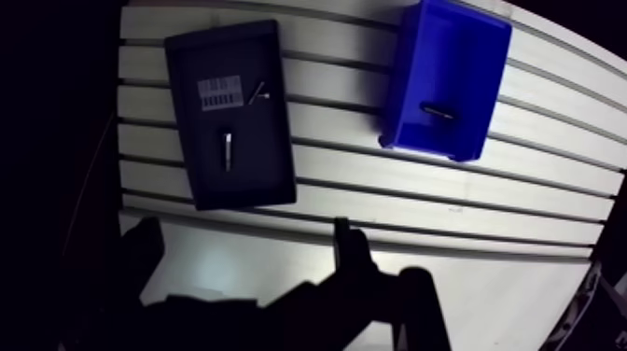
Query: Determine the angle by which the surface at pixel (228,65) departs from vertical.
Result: 89°
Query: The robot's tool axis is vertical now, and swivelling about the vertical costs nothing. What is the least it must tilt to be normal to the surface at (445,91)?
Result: 2°
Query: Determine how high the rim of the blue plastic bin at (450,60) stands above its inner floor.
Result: 7.4 centimeters
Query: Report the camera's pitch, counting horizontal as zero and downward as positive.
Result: 70°
